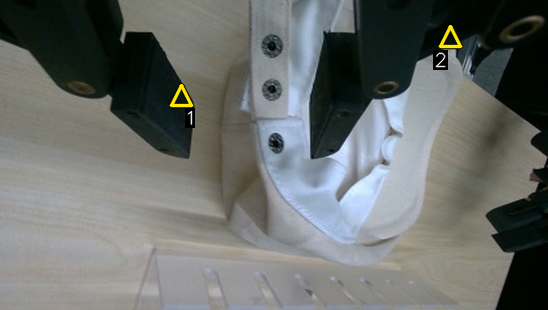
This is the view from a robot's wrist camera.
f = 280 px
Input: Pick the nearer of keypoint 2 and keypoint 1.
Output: keypoint 2
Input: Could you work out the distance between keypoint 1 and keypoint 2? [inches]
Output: 3.0 inches
